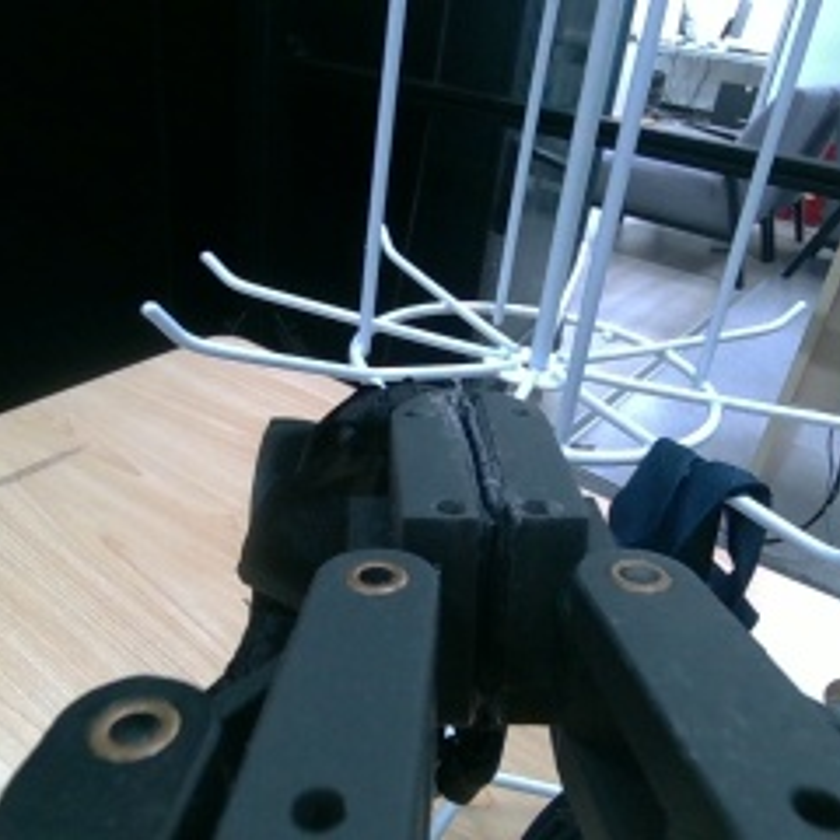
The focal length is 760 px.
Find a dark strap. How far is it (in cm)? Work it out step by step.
Pixel: (666, 509)
Edge pixels: (633, 475), (756, 555)
Apparent size = sqrt((756 - 633)**2 + (555 - 475)**2) = 147 px
Real size ~ 2.9 cm
Distance from the camera = focal length * real size / apparent size = 760 * 2.9 / 147 = 15.0 cm
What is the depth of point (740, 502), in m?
0.150
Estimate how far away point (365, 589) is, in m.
0.068
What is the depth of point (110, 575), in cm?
40.5
